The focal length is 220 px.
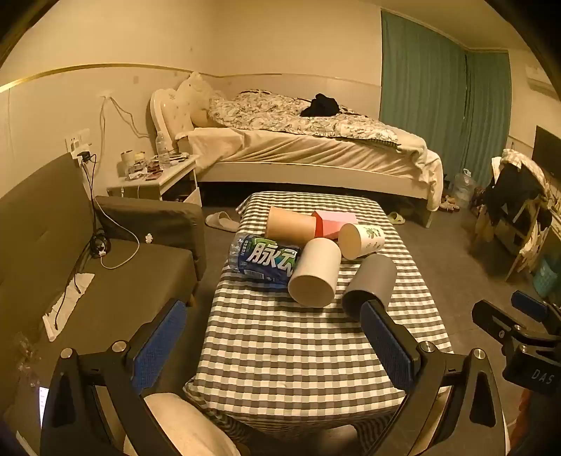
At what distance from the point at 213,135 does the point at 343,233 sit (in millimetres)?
1245

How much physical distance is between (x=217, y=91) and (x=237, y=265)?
2.531 metres

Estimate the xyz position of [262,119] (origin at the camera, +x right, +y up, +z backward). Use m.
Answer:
(-0.070, 0.877, -1.395)

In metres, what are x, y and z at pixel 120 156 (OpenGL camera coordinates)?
(-0.896, 0.490, -0.968)

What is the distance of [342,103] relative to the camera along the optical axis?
2.253 metres

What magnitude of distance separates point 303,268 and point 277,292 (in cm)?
7.5

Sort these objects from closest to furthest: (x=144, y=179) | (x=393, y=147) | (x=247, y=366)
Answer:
(x=247, y=366)
(x=144, y=179)
(x=393, y=147)

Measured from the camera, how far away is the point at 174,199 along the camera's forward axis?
1.253m

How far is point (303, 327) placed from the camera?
297 millimetres

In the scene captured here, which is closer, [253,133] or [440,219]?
[253,133]

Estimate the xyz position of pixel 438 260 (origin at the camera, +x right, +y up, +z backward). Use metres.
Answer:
(1.132, -0.140, -1.153)

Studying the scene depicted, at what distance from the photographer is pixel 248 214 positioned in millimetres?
546

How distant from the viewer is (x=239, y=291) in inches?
13.75

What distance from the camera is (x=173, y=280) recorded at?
650 millimetres

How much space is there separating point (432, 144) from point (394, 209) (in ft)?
6.496

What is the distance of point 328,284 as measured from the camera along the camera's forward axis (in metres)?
0.287

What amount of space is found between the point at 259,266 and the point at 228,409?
0.215 metres

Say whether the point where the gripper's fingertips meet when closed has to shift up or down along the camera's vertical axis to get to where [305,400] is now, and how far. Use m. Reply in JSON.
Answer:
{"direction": "down", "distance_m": 0.160}

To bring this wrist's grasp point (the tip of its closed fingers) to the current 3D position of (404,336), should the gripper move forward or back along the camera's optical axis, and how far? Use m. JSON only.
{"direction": "back", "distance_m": 0.058}

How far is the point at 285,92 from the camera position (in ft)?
7.381

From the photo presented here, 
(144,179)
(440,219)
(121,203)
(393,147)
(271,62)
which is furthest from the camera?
(271,62)

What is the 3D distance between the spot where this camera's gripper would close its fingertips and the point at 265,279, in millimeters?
223

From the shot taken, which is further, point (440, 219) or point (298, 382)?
point (440, 219)

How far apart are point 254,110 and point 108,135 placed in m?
1.156

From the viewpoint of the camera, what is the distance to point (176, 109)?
1.277 meters

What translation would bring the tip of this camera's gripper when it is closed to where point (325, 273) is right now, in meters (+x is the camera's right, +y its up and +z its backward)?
(0.075, -0.012, -0.166)

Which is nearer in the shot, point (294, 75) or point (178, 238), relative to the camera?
point (178, 238)
